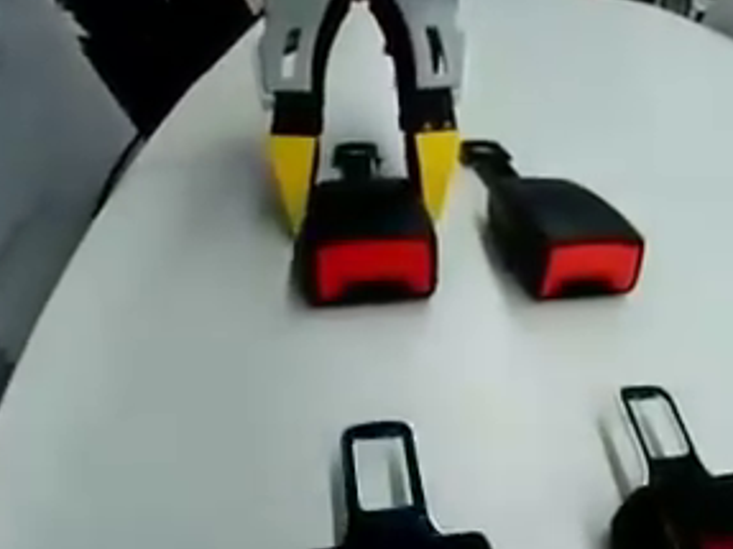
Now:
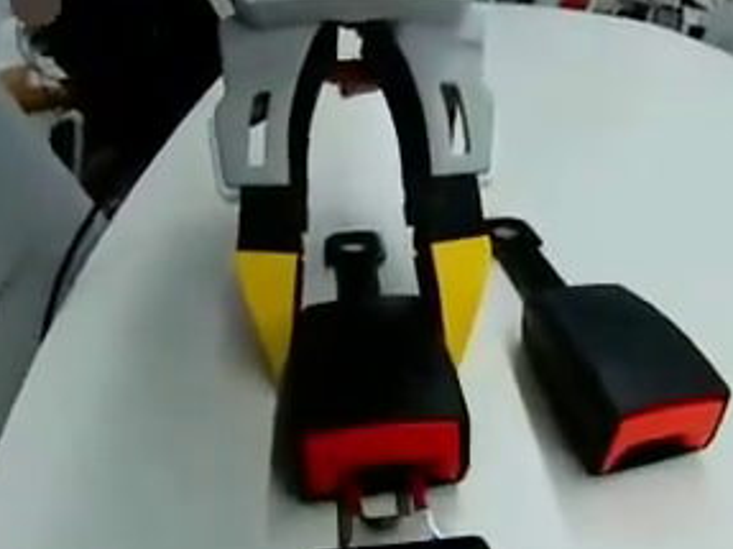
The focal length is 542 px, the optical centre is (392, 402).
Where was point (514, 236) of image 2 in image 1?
[489, 152]
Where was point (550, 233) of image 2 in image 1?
[520, 153]
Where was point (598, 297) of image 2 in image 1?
[548, 185]
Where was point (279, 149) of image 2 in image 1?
[305, 68]
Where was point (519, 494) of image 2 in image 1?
[478, 314]
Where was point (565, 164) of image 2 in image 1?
[542, 108]
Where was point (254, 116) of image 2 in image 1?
[287, 46]
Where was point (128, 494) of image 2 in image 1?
[171, 308]
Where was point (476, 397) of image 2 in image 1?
[447, 241]
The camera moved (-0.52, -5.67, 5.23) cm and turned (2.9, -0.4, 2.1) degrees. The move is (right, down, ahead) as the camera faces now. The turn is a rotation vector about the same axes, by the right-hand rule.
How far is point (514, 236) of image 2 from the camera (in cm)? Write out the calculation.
Same point in image 1: (489, 152)
Lens distortion: too large to triangulate
Depth: about 26.1 cm
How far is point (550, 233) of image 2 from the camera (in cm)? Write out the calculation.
Same point in image 1: (520, 153)
Lens distortion: too large to triangulate
Depth: about 27.1 cm
